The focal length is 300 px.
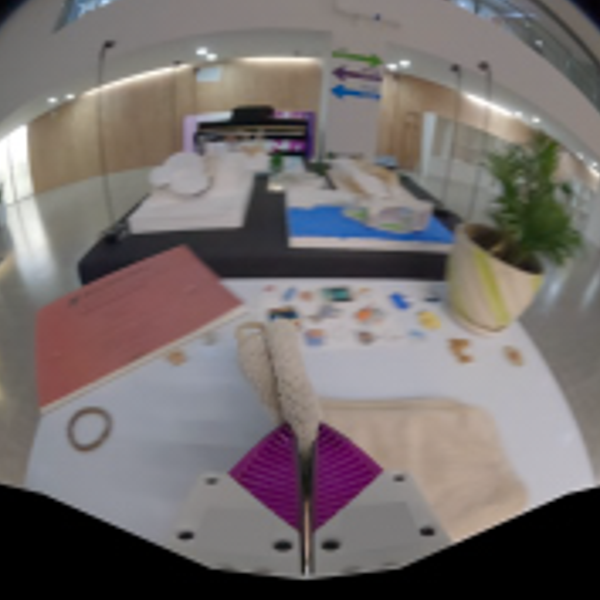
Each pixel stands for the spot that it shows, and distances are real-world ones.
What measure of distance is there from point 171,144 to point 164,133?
0.254 m

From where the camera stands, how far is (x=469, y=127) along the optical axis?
174.94 inches

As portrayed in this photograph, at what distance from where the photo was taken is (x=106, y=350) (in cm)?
36.8

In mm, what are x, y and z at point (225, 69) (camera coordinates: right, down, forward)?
(-1311, -4022, 3829)

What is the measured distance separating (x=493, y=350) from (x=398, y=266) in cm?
32.8

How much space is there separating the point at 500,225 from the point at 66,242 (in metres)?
3.554

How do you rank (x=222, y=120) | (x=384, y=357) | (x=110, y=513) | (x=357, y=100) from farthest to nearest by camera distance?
1. (x=222, y=120)
2. (x=357, y=100)
3. (x=384, y=357)
4. (x=110, y=513)

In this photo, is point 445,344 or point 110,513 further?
point 445,344

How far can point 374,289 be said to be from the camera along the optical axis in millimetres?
532

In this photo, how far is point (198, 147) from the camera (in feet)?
10.222

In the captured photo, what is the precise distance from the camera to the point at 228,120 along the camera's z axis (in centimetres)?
302.1

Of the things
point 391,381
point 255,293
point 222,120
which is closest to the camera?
point 391,381

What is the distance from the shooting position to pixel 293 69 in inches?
155.60

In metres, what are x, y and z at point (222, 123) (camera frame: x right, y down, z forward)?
(-0.941, -2.126, 3.023)

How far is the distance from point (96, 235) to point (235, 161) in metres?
2.467

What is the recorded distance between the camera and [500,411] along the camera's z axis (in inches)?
12.81

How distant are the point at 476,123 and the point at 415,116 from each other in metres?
1.455

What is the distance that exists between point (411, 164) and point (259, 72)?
336.1 cm

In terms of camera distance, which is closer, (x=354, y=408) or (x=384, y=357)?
(x=354, y=408)

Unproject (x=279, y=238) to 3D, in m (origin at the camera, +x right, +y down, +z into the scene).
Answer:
(-0.050, -0.151, 0.720)

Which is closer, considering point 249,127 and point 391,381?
point 391,381

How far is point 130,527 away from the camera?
19.1 cm

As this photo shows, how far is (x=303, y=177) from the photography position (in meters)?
1.110
